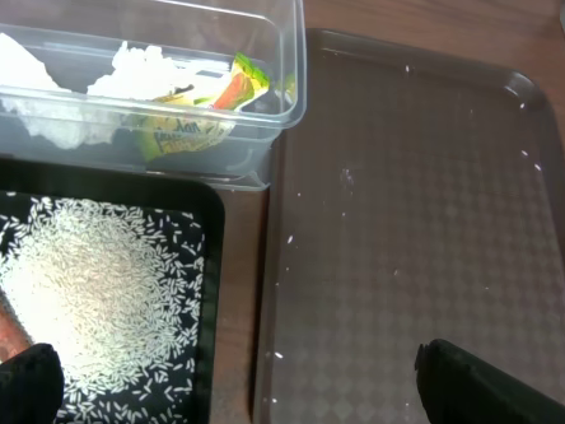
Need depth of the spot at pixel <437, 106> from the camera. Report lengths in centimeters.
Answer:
Approximately 45.0 centimeters.
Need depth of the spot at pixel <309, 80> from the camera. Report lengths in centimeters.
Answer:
Approximately 42.2 centimeters.
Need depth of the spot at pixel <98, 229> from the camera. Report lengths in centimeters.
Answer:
Approximately 31.2 centimeters.
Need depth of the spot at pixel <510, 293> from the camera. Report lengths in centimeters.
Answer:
Approximately 38.6 centimeters.
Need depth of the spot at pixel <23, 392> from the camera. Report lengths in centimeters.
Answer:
Approximately 7.8 centimeters.
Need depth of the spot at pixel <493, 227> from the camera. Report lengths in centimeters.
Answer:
Approximately 40.8 centimeters.
